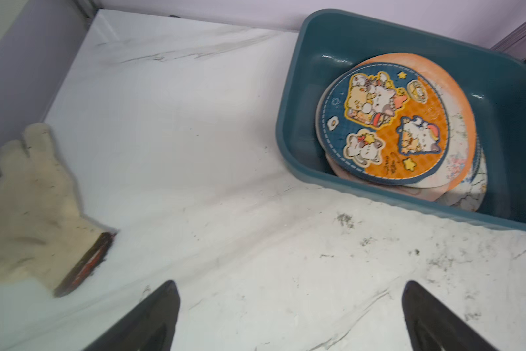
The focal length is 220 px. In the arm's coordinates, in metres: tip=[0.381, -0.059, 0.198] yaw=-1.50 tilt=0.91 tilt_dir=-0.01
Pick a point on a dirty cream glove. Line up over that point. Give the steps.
Dirty cream glove: at (33, 212)
Where the gripper would land: (280, 285)
Gap right in the image ≈ -0.277 m
Gap up in the image ≈ 0.070 m
Image right, in the arm's axes = (cos(yaw), sin(yaw)) = (cos(-1.50), sin(-1.50)) = (0.071, -0.997)
Image up, in the arm's axes = (-sin(yaw), cos(yaw)) = (0.997, 0.071)
Move = gap right × image right + gap up × image up = -0.277 × (0.071, -0.997) + 0.070 × (0.997, 0.071) = (0.050, 0.281) m
New position = tip + move = (0.381, -0.059) + (0.050, 0.281) = (0.431, 0.222) m
Distance to move = √(0.050² + 0.281²) = 0.285 m
Lined up to begin with (within 0.02 m)? 0.285 ≥ 0.02, so no
